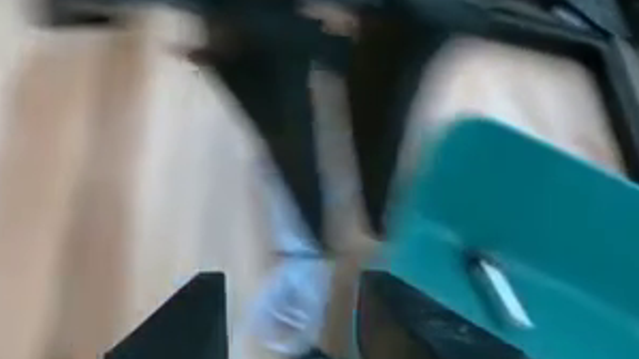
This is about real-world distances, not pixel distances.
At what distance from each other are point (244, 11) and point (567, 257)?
0.283m

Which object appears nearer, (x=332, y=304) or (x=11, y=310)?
(x=11, y=310)

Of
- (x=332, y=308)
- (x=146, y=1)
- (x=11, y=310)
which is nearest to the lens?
(x=146, y=1)

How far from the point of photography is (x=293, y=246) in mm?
346

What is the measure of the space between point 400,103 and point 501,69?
1.015 ft

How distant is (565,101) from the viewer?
52.1cm

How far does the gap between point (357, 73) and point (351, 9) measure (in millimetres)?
23

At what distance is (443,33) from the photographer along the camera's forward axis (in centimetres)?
22.2

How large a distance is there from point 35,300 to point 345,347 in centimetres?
15.2

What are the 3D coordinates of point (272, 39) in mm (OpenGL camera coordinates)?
(-14, 39, -193)

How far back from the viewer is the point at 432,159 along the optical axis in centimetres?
36.6

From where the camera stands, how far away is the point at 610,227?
0.386 metres

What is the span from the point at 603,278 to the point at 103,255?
10.83 inches

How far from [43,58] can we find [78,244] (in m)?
0.121

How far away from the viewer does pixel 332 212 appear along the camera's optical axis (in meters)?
0.224

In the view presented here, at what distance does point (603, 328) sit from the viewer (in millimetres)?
413

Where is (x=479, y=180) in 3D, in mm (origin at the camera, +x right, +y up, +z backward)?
(83, -1, -380)

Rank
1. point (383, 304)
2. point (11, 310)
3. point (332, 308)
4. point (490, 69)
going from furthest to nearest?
1. point (490, 69)
2. point (332, 308)
3. point (11, 310)
4. point (383, 304)

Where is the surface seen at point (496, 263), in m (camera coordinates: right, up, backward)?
(0.098, -0.048, -0.405)

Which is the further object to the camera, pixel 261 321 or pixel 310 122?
pixel 261 321

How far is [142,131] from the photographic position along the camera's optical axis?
1.238ft

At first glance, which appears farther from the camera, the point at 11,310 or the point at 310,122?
the point at 11,310

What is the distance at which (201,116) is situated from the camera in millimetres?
398
